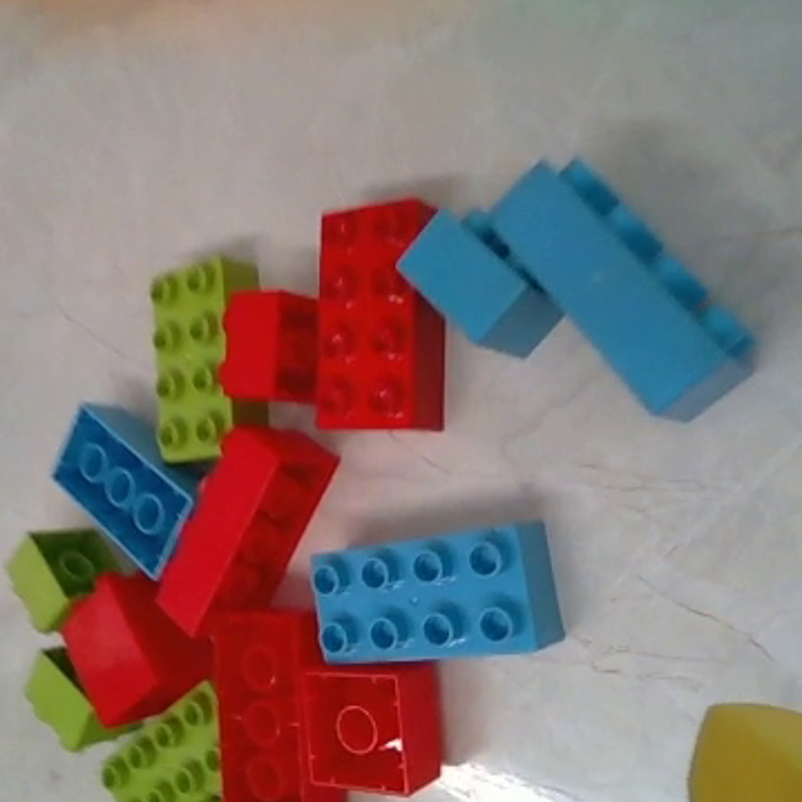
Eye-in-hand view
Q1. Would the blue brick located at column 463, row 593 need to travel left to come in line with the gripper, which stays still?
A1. Yes

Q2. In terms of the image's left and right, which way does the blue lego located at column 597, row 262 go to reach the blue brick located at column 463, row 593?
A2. Left

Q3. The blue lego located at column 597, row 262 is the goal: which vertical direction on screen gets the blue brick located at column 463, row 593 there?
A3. Up

